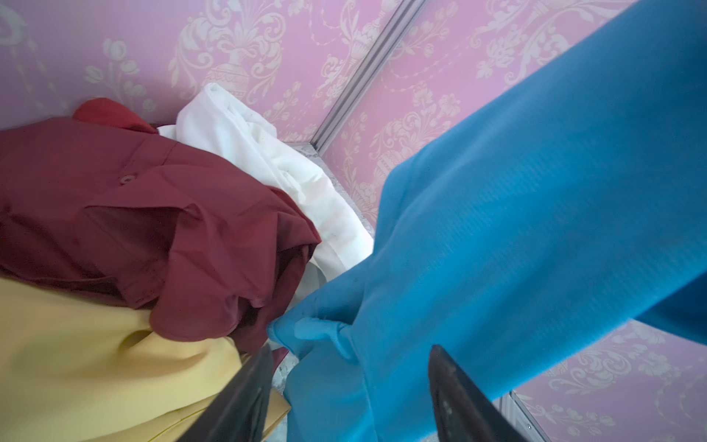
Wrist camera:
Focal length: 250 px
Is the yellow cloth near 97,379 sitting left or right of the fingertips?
left
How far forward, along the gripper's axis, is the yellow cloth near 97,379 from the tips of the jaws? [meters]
0.031 meters
